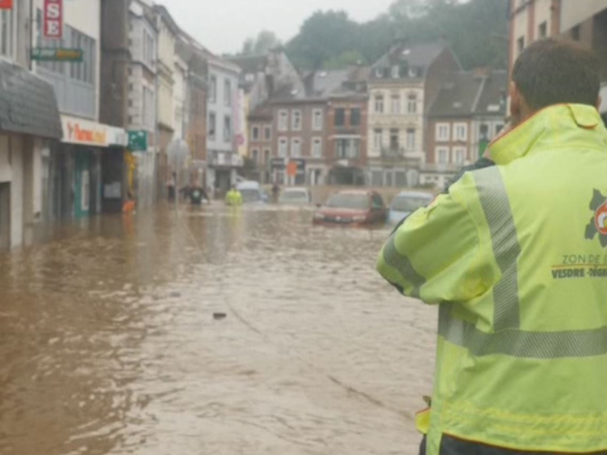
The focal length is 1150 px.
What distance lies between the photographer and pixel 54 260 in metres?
20.5

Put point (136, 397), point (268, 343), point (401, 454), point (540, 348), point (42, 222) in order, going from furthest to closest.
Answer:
point (42, 222), point (268, 343), point (136, 397), point (401, 454), point (540, 348)

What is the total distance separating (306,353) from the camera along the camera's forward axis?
35.3 ft

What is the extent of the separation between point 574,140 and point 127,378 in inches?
275

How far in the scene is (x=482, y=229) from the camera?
8.79ft

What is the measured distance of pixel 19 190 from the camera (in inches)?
903

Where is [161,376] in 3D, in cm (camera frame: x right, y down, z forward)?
(-116, 122, 943)

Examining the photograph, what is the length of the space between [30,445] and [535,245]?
5.18m

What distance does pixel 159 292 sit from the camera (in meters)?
15.6

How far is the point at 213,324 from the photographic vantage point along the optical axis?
12612 mm

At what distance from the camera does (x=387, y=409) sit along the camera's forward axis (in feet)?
27.3

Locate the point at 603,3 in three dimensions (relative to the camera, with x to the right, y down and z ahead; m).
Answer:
(5.90, -4.41, 22.44)

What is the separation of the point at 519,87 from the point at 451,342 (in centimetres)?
67

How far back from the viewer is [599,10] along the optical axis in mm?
22703

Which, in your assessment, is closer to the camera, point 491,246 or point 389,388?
point 491,246

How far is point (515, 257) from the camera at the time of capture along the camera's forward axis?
2649mm

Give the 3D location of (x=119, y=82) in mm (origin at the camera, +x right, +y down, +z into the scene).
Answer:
(-6849, -5405, 42837)

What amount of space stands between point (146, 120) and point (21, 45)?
89.3 feet

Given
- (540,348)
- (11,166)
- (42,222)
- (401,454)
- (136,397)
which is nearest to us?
(540,348)

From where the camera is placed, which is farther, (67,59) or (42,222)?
(42,222)

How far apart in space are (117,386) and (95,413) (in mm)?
959

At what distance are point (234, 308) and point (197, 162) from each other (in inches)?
2430

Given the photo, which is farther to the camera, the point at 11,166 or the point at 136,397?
the point at 11,166
